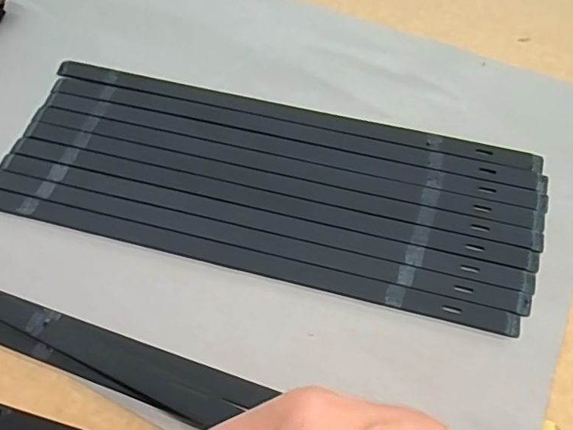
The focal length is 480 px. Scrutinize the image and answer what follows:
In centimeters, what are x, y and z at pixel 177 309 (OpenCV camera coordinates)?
(-7.2, 6.3, 32.3)

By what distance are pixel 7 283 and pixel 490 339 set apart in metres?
0.330

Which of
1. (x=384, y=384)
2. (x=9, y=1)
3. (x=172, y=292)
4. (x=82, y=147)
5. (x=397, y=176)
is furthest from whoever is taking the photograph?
(x=9, y=1)

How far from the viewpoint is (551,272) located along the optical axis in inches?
12.61

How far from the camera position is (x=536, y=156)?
0.360m

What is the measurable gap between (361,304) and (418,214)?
0.261ft

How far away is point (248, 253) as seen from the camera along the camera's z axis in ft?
1.139

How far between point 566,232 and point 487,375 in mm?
122

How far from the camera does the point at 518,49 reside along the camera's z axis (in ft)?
1.348

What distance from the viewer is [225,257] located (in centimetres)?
34.5

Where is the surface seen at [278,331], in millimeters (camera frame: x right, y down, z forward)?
(-5, 77, 315)

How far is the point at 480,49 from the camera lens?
41.5cm

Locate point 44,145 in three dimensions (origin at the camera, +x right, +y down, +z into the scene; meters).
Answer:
(-0.198, -0.057, 0.404)

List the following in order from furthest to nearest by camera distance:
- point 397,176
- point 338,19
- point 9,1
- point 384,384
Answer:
point 9,1
point 338,19
point 397,176
point 384,384

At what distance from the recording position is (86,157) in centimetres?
39.5

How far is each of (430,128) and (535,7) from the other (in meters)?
0.178

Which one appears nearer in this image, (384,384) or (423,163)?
(384,384)

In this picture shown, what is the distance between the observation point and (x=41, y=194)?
0.379 meters

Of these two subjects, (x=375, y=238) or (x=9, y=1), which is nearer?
(x=375, y=238)

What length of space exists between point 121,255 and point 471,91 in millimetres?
303

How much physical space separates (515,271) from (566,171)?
9.7 cm

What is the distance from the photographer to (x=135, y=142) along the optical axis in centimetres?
40.1

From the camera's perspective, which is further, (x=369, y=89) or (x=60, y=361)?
(x=369, y=89)
